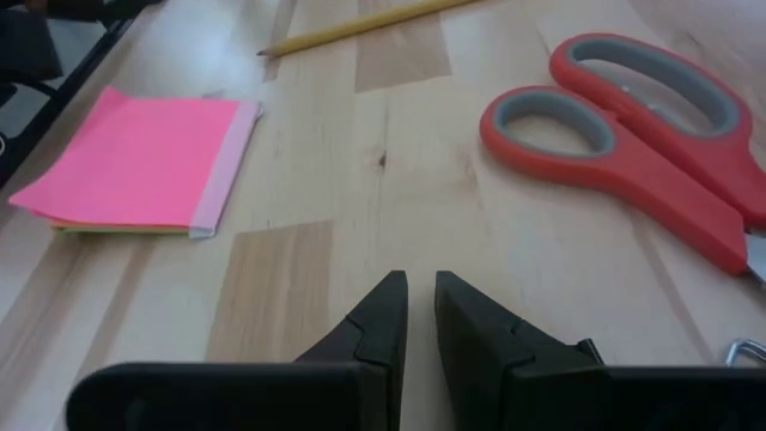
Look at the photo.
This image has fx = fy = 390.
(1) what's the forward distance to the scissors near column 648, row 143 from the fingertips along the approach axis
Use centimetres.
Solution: Close to 2.8 cm.
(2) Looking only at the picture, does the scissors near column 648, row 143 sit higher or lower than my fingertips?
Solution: In the picture, the scissors near column 648, row 143 appears higher than the fingertips.
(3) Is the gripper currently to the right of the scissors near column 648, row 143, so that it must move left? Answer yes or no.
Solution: no
